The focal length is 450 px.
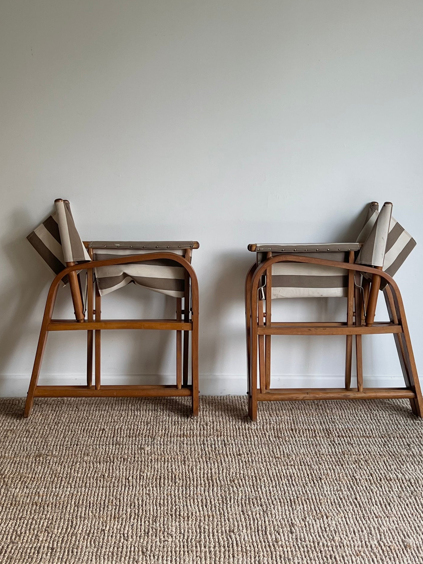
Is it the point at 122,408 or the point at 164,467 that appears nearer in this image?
the point at 164,467

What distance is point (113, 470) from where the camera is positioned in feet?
4.71

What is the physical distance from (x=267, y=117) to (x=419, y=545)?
1.61 m

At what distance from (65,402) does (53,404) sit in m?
0.05

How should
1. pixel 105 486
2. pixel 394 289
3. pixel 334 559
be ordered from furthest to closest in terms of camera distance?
pixel 394 289 → pixel 105 486 → pixel 334 559

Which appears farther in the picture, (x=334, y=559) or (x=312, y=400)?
(x=312, y=400)

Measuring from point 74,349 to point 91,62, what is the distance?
49.7 inches

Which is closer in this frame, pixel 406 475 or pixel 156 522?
pixel 156 522

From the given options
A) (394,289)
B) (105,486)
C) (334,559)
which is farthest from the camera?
(394,289)

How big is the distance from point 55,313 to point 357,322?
135 cm

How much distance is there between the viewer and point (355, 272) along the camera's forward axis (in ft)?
6.05

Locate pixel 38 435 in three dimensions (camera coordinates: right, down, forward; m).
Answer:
(-0.65, 0.57, 1.67)

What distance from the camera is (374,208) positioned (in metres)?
1.91

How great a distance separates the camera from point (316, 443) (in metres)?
1.60

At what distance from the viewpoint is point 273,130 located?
1924mm

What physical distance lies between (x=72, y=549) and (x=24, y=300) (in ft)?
3.94

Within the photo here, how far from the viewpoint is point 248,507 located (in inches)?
49.3

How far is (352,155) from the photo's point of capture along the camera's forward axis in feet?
6.36

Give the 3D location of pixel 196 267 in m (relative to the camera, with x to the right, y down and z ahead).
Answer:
(-0.07, -0.07, 2.01)

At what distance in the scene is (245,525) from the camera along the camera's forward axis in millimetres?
1182

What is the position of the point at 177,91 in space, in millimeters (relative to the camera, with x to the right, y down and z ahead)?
(-145, -817, 1900)

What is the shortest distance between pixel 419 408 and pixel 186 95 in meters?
1.62

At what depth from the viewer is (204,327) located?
2.05m
